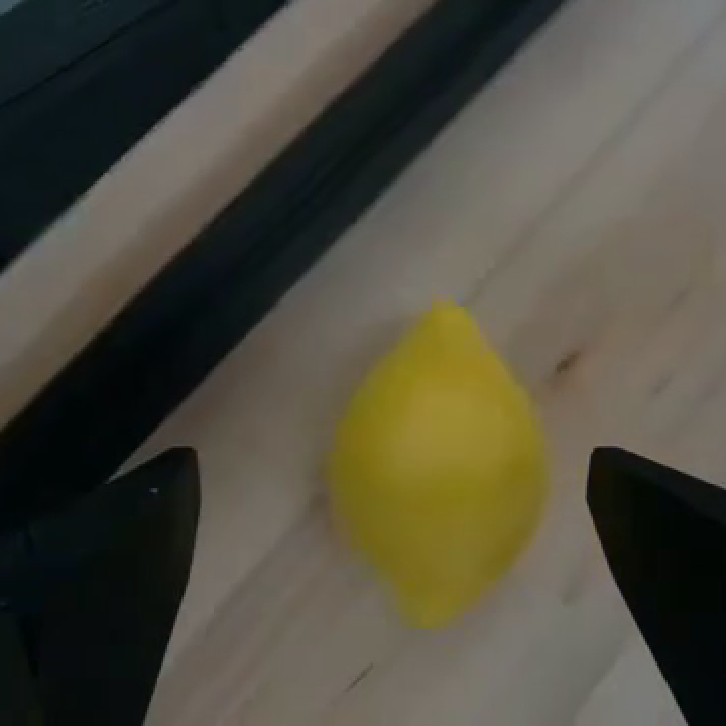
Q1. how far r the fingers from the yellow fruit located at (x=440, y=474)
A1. 0.3 in.

